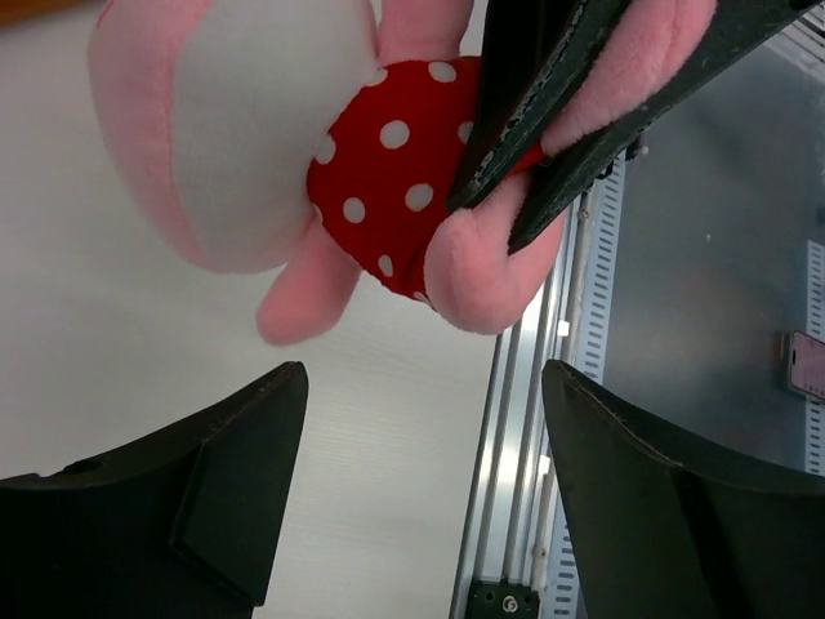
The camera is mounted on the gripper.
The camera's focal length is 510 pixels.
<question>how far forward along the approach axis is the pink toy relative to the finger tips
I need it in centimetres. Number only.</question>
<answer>4.2</answer>
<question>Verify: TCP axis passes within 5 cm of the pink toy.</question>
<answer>no</answer>
